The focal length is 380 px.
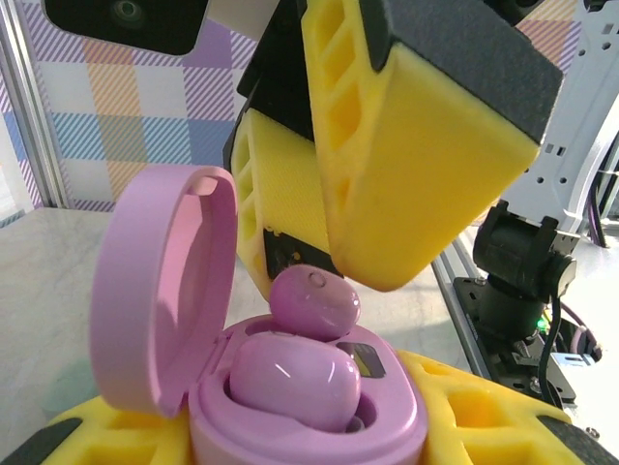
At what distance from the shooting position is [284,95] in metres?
0.128

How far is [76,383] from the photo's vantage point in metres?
0.330

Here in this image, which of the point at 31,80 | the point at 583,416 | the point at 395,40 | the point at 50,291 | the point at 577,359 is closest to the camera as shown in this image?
the point at 395,40

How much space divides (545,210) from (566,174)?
0.116ft

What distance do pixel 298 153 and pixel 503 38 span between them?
0.214ft

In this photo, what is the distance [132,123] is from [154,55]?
0.435 ft

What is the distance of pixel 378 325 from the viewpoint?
0.450 meters

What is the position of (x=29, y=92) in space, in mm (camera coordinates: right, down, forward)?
(-493, -253, 675)

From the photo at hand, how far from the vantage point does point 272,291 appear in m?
0.088

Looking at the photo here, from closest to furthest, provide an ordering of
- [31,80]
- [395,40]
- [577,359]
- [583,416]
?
[395,40], [583,416], [577,359], [31,80]

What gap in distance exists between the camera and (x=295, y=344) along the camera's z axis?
2.39 inches

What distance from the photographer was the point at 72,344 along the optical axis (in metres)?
0.403

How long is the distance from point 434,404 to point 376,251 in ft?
0.088

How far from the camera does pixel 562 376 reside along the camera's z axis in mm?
378

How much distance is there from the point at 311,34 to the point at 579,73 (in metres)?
0.366

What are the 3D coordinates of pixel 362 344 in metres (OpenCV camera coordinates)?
(0.012, 0.023, 0.078)

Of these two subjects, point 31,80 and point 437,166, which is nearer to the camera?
point 437,166

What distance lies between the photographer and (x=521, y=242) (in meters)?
0.363

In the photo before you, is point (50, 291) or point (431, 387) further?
point (50, 291)

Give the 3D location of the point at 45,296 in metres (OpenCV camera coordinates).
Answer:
(-0.325, 0.079, 0.474)

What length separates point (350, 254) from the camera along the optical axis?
0.068 m

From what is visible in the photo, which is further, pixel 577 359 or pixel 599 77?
pixel 577 359

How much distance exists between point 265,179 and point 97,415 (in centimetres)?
7.1
